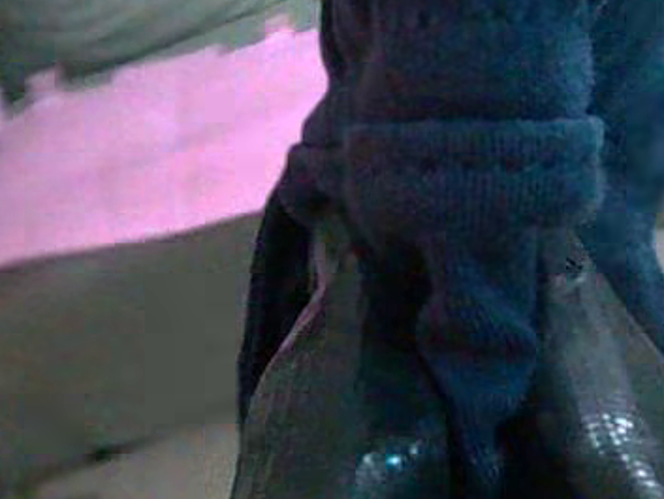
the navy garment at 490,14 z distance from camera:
5.9 cm
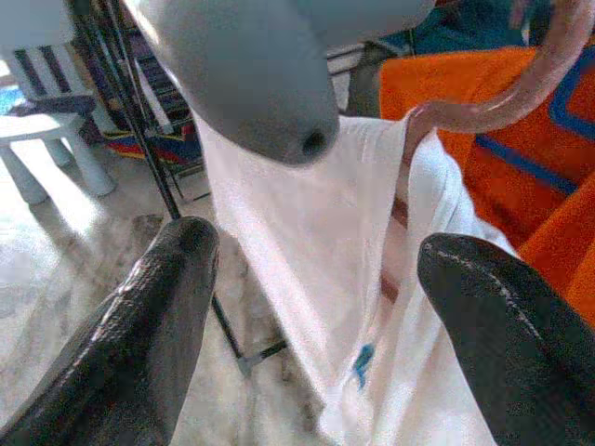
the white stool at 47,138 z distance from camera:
106.6 cm
